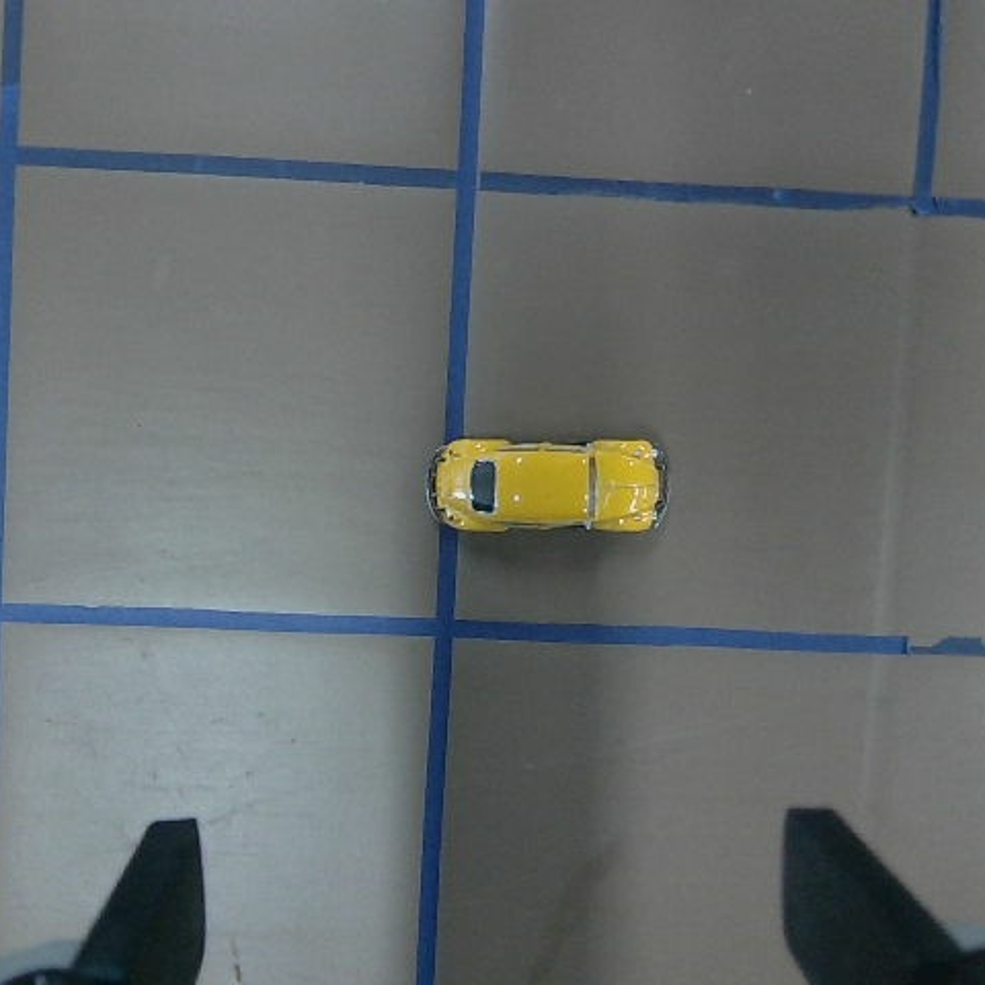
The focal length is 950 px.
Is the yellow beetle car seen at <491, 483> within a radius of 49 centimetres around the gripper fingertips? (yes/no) Yes.
